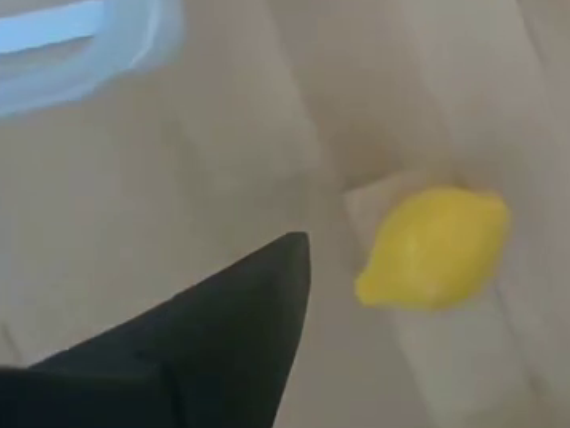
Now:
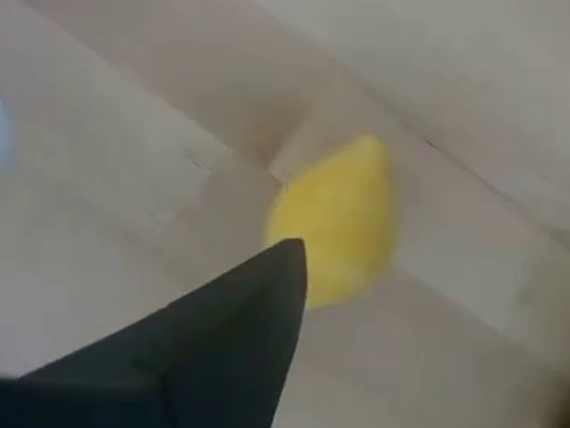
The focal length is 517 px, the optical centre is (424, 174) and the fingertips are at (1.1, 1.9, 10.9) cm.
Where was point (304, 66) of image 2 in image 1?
[422, 131]
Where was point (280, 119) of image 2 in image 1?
[378, 162]
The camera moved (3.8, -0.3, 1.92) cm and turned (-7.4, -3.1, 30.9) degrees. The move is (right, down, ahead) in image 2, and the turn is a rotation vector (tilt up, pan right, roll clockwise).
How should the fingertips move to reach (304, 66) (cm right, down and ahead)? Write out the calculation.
In image 1: (422, 131)
Lens distortion: small
With the camera's turn undone = (422, 131) rotated by (7.4, 3.1, -30.9) degrees = (409, 66)
Shift in x = 409 - 304 = 105 px
Pixels from centre = 409 - 424 = -15 px
Depth = (focal length * move right - pixels from centre * move ahead) / shift = (517 * 3.8 - (-15) * 1.92) / 105 = (1964.6 - (-28.8)) / 105 = 1993.4 / 105 = 19.0 cm
Right of the camera = (x - centre x) * depth / focal length = (304 - 424) * 19.0 / 517 = -4.4 cm
Down from the camera = (y - centre y) * depth / focal length = (66 - 174) * 19.0 / 517 = -4.0 cm
From the fingertips = (right, down, depth) - fingertips = (-4.4, -4.0, 19.0) - (1.1, 1.9, 10.9) = (-5.5, -5.9, 8.1) cm
Would closing now pinch that exact spot? no
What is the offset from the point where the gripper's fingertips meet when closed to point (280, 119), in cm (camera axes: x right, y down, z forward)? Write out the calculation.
In image 1: (378, 162)
Lens distortion: small
With the camera's turn undone = (378, 162) rotated by (7.4, 3.1, -30.9) degrees = (387, 116)
Shift in x = 387 - 280 = 107 px
Pixels from centre = 387 - 424 = -37 px
Depth = (focal length * move right - pixels from centre * move ahead) / shift = (517 * 3.8 - (-37) * 1.92) / 107 = (1964.6 - (-71.04)) / 107 = 2035.64 / 107 = 19.0 cm
Right of the camera = (x - centre x) * depth / focal length = (280 - 424) * 19.0 / 517 = -5.3 cm
Down from the camera = (y - centre y) * depth / focal length = (119 - 174) * 19.0 / 517 = -2.0 cm
From the fingertips = (right, down, depth) - fingertips = (-5.3, -2.0, 19.0) - (1.1, 1.9, 10.9) = (-6.4, -3.9, 8.1) cm
Would closing now pinch that exact spot? no
